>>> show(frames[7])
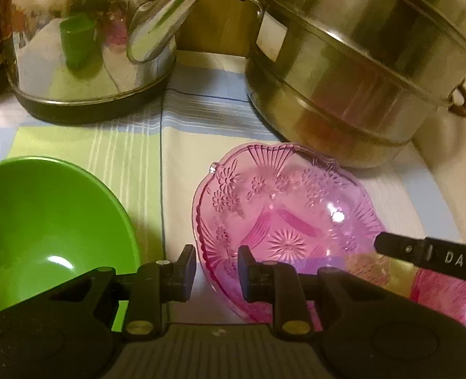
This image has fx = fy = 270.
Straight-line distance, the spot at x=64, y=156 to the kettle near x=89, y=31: 12.8 cm.
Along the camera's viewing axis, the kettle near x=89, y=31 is 19.1 cm out.
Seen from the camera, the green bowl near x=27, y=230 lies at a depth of 15.3 cm.
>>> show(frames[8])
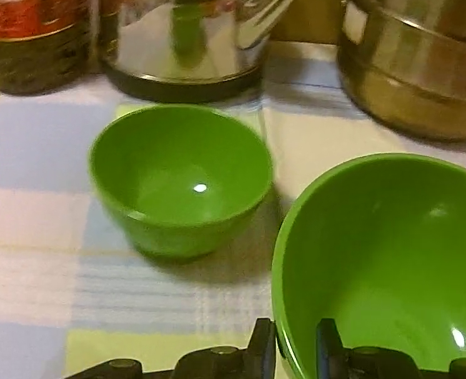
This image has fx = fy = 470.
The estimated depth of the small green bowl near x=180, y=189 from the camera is 43.3 cm.
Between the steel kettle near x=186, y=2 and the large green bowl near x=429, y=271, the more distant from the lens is the steel kettle.
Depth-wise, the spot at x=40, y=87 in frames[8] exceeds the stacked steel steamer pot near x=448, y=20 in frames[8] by 11.1 cm.
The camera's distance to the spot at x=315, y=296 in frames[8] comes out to 20.1 cm.
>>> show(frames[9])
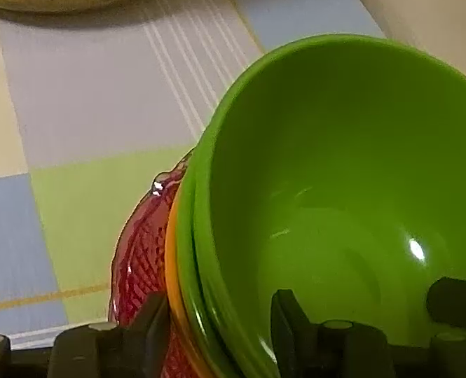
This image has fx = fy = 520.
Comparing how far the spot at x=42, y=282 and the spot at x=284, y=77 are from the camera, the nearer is the spot at x=284, y=77.
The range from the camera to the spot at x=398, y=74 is 18.5 cm.
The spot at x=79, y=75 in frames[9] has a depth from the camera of 31.3 cm.
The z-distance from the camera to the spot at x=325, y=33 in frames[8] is 71.2 cm.
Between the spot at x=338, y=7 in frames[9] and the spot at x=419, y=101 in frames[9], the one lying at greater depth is the spot at x=338, y=7 in frames[9].
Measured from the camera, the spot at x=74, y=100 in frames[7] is 23.2 cm away.
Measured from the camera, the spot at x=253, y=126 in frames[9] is 17.5 cm away.
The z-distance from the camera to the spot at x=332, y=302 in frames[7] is 7.4 cm.
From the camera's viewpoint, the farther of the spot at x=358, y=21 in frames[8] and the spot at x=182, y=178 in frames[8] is the spot at x=358, y=21 in frames[8].
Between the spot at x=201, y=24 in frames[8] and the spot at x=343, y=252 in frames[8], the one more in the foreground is the spot at x=343, y=252 in frames[8].
